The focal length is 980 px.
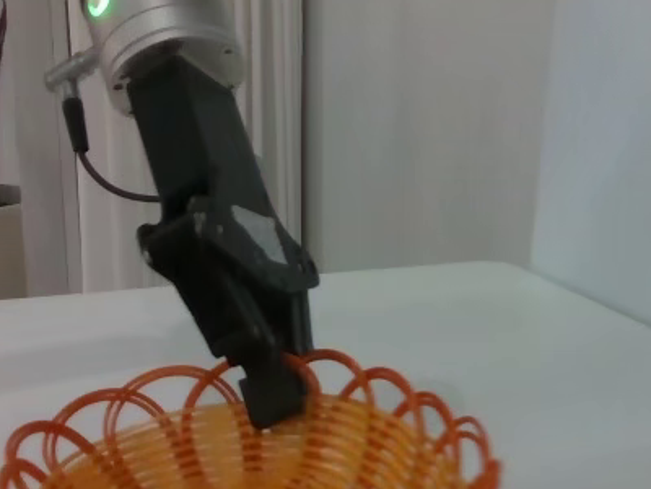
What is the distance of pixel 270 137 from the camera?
1.759 m

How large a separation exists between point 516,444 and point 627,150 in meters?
0.322

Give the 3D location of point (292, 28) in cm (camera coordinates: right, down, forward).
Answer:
(-5.6, -36.6, 169.9)

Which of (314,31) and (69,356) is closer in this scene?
(69,356)

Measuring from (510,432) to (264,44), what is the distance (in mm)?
1268

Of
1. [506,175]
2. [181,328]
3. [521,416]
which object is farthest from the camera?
[506,175]

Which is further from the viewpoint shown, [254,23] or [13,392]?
[254,23]

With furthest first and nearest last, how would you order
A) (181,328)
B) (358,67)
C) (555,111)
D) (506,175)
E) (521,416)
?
1. (358,67)
2. (506,175)
3. (555,111)
4. (181,328)
5. (521,416)

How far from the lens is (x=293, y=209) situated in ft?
5.913

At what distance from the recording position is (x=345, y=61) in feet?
5.019

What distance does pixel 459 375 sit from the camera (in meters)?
0.618

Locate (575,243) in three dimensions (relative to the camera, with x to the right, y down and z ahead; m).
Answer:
(0.210, -0.001, 0.827)

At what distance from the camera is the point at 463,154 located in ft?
3.759

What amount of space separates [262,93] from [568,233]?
0.985 m

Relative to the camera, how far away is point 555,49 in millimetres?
846

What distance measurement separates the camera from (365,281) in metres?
0.834

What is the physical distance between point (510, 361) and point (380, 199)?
0.794 metres

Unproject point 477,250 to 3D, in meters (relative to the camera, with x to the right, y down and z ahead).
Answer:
(0.175, 0.007, 1.128)

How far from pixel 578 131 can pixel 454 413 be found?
0.346 m

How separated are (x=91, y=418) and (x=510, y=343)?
29.2cm

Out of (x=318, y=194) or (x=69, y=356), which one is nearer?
(x=69, y=356)

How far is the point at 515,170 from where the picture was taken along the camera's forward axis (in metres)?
1.032

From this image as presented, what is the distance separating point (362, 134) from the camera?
4.848 feet
